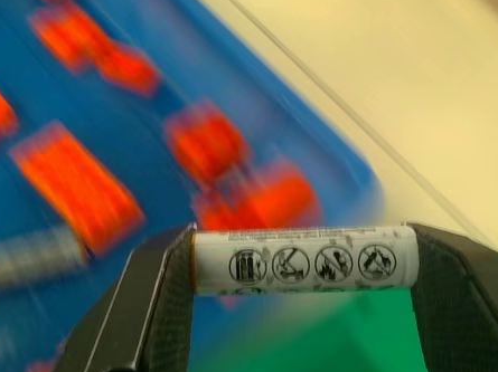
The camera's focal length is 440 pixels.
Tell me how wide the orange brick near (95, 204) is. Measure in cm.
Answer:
3.4 cm
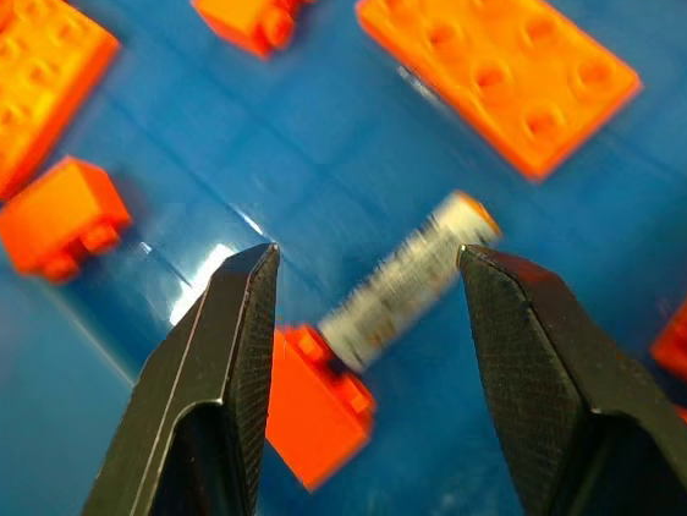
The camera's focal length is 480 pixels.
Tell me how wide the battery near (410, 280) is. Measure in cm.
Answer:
1.6 cm
